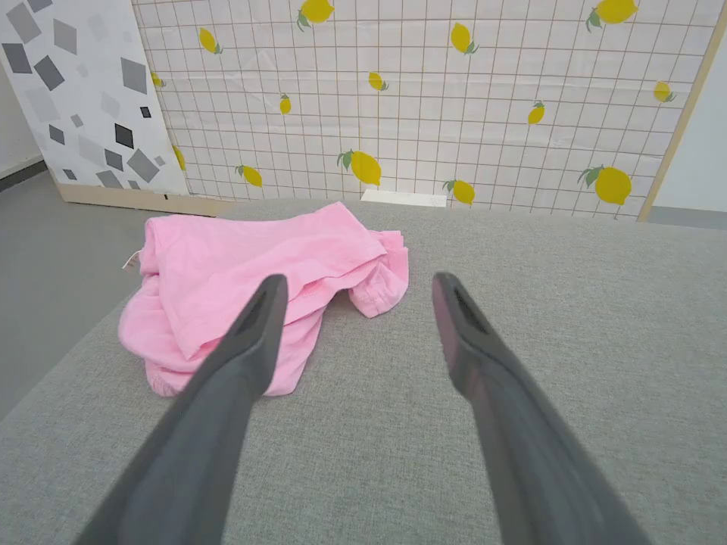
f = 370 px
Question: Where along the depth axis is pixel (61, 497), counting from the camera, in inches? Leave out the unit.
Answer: 8.2

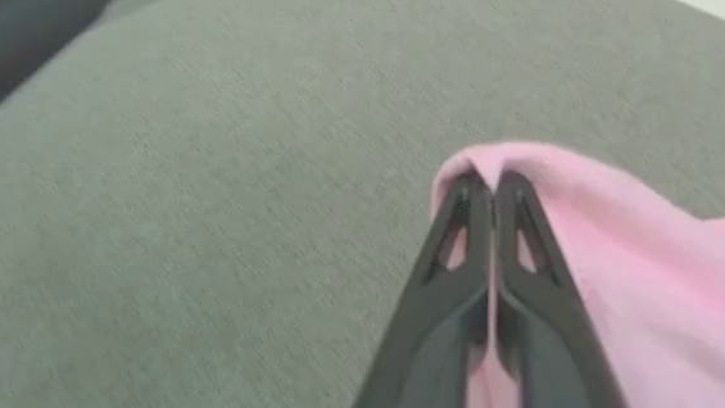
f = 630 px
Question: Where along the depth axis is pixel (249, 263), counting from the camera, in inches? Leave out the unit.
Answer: 12.5

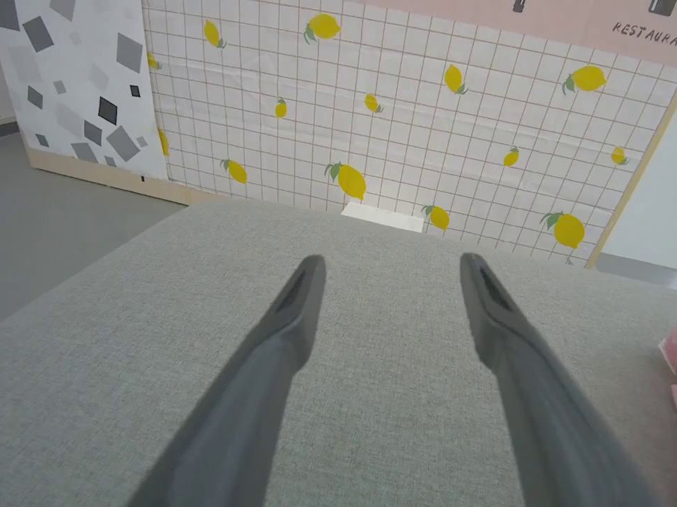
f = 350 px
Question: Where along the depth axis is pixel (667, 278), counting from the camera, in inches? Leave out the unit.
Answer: 38.3

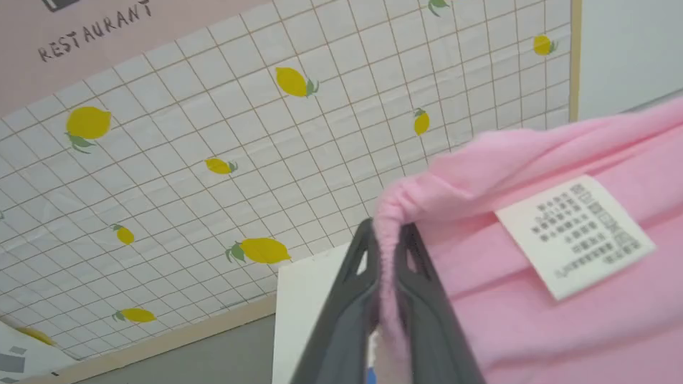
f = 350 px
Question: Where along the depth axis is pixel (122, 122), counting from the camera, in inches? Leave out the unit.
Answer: 22.4

